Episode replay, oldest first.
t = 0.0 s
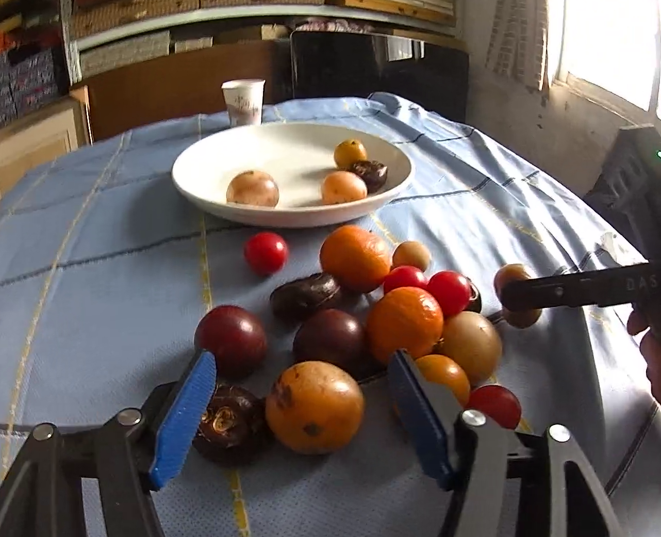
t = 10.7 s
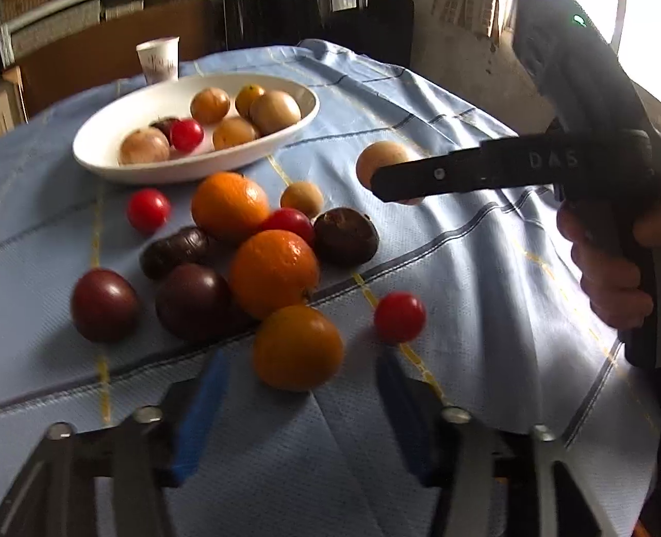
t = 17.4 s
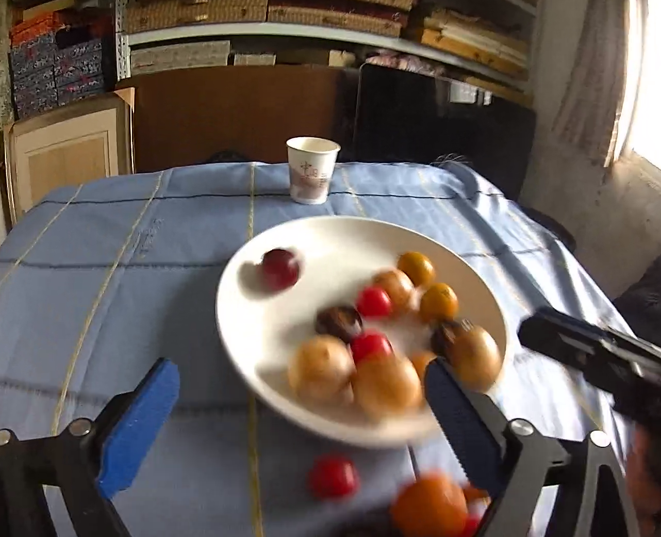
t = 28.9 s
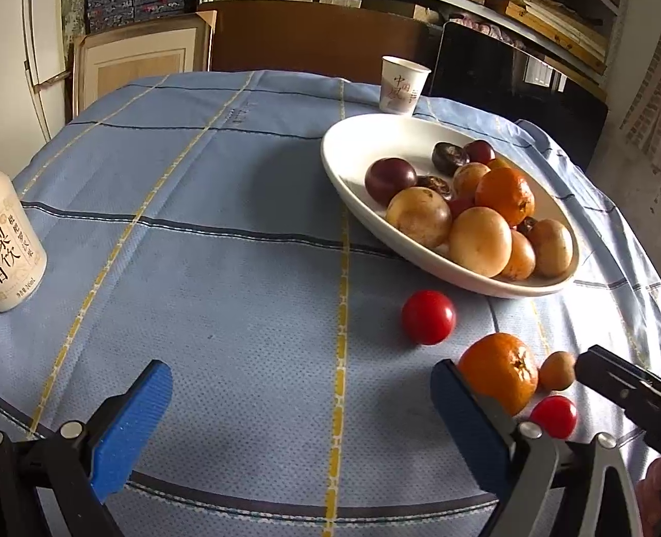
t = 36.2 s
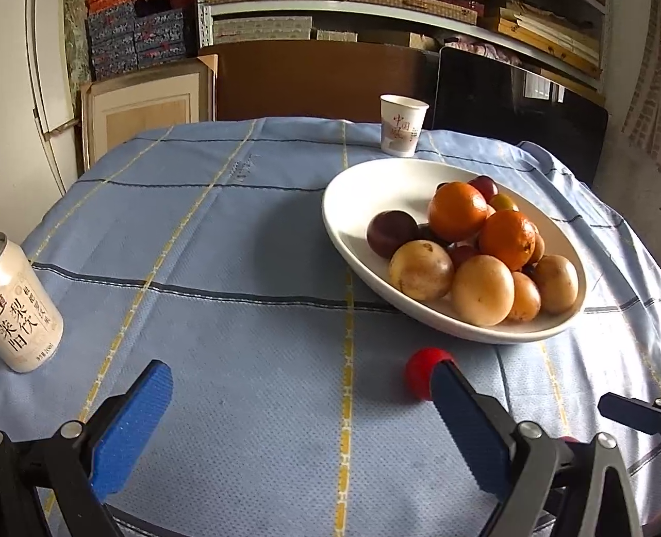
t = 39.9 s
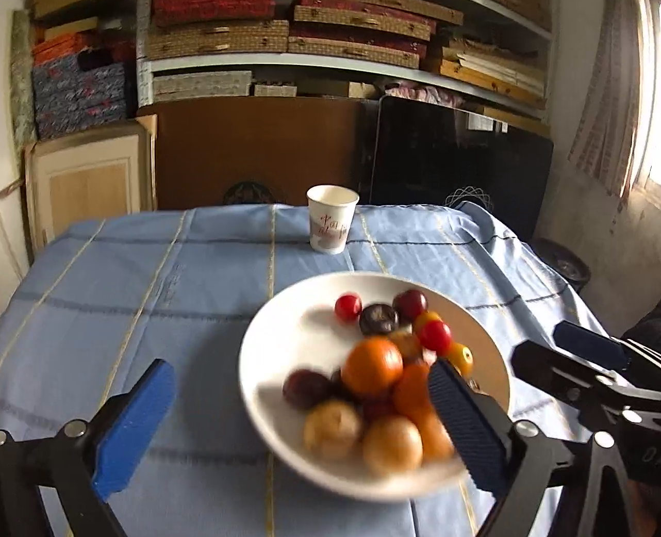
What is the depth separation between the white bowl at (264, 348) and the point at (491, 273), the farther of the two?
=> 19.6 centimetres
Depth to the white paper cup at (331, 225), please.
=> 44.4 centimetres
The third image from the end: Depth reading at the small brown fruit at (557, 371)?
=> 15.9 centimetres
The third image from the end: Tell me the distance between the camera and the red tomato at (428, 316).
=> 16.3 centimetres
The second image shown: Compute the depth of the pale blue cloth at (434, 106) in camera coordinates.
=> 39.9 centimetres
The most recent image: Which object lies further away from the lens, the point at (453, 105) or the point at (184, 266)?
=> The point at (453, 105)
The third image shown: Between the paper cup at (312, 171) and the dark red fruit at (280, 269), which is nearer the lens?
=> The dark red fruit
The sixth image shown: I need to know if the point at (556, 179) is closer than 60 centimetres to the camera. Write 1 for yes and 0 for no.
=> 0
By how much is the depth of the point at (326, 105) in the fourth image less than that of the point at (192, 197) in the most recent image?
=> 76.1 centimetres
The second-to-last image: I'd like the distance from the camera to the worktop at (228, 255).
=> 25.6 centimetres
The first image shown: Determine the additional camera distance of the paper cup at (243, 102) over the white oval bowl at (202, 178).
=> 14.0 centimetres
